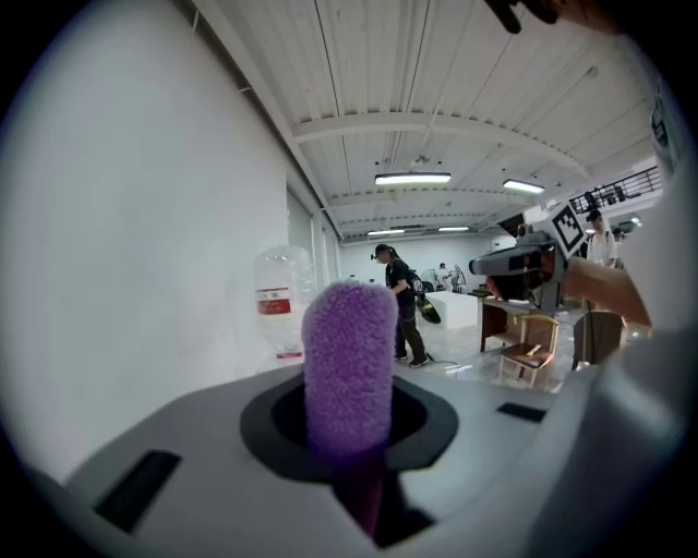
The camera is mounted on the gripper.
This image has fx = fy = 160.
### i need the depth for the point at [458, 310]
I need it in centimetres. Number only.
281.3

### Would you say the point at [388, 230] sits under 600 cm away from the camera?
Yes

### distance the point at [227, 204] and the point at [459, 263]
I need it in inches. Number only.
198.4

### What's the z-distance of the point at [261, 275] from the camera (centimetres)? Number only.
60.1

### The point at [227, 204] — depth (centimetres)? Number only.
79.5

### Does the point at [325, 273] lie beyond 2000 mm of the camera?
Yes

